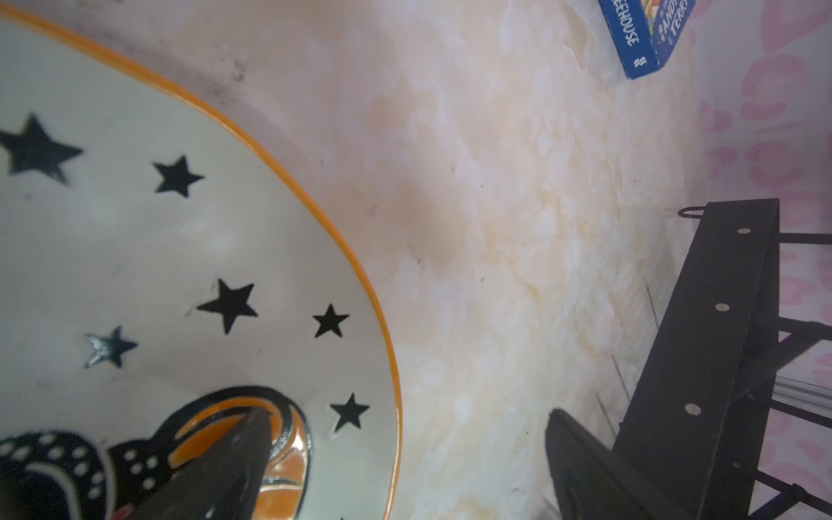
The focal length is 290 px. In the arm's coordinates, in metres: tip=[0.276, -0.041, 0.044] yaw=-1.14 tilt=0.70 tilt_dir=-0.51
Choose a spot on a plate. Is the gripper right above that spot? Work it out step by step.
Plate: pixel (189, 306)
Spot straight below the gripper: (373, 400)
Error right in the picture ≈ -0.054 m
Error up in the picture ≈ 0.039 m
Picture right, in the arm's axes = (cos(yaw), sin(yaw)) = (cos(-1.14), sin(-1.14)) = (0.418, -0.909)
Picture up, in the arm's axes = (-sin(yaw), cos(yaw)) = (0.909, 0.418)
Move = error right · picture right + error up · picture up = -0.054 · (0.418, -0.909) + 0.039 · (0.909, 0.418) = (0.013, 0.065) m
Goal = tip + move = (0.276, -0.041) + (0.013, 0.065) = (0.289, 0.024) m
Distance to move = √(0.013² + 0.065²) = 0.066 m
Lined up (within 0.02 m)? 0.066 ≥ 0.02, so no
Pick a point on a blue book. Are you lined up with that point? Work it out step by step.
Blue book: pixel (645, 24)
Spot straight below the gripper: (373, 400)
Error right in the picture ≈ 0.224 m
Error up in the picture ≈ 0.203 m
Picture right, in the arm's axes = (cos(yaw), sin(yaw)) = (cos(-1.14), sin(-1.14)) = (0.418, -0.909)
Picture up, in the arm's axes = (-sin(yaw), cos(yaw)) = (0.909, 0.418)
Move = error right · picture right + error up · picture up = 0.224 · (0.418, -0.909) + 0.203 · (0.909, 0.418) = (0.278, -0.119) m
Goal = tip + move = (0.276, -0.041) + (0.278, -0.119) = (0.554, -0.160) m
Distance to move = √(0.278² + (-0.119)²) = 0.302 m
Lined up (within 0.02 m)? 0.302 ≥ 0.02, so no
